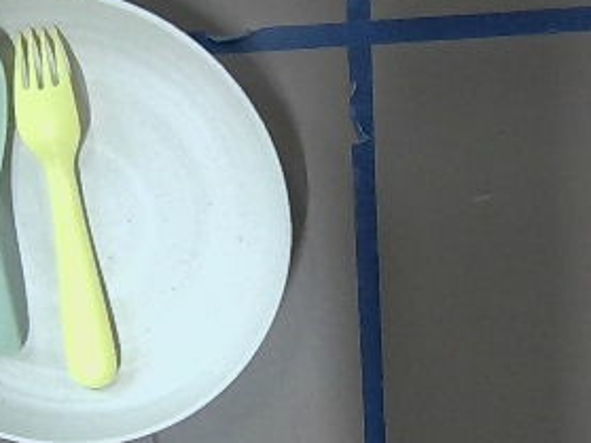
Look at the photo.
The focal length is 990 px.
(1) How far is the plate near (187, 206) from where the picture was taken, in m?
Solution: Roughly 0.435 metres.
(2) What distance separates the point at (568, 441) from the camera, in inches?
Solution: Around 18.0 inches.
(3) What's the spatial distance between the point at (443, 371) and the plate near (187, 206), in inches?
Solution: 5.5 inches or so.
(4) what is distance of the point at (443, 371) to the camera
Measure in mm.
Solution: Depth: 452 millimetres.
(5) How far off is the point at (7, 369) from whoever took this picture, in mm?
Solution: About 458 millimetres from the camera.
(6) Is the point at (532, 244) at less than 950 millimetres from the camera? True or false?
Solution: True.
